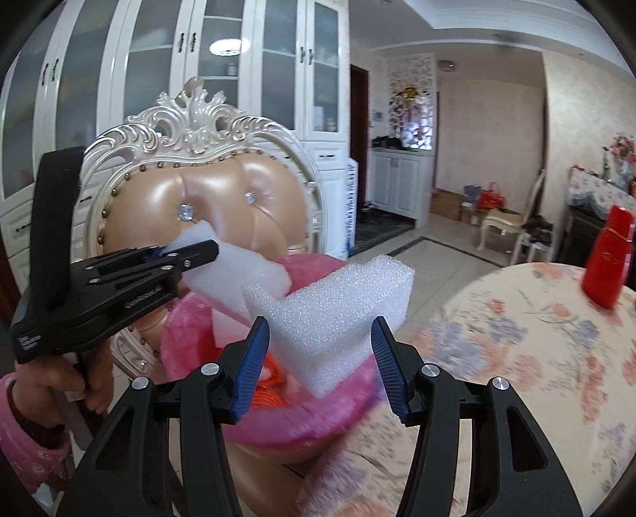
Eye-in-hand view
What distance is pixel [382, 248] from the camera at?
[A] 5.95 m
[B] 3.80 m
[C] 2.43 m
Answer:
C
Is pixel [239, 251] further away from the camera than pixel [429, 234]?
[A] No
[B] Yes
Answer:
A
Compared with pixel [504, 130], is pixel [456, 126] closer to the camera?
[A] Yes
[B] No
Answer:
B
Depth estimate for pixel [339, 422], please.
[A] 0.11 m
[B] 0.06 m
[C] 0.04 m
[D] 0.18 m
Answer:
D
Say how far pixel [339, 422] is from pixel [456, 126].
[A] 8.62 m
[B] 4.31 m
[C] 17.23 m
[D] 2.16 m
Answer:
B
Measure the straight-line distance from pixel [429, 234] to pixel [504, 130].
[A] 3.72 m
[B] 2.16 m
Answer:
B
